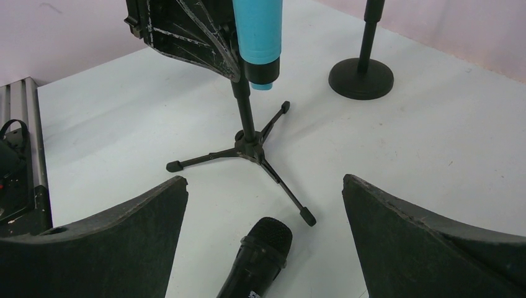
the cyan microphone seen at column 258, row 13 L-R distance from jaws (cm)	0.4 to the left
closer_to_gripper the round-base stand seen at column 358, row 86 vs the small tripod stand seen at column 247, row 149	small tripod stand
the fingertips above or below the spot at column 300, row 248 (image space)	above
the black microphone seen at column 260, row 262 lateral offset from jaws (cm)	0.4 to the left
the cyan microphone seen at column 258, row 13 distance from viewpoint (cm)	16.6
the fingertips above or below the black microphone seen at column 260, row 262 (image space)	above
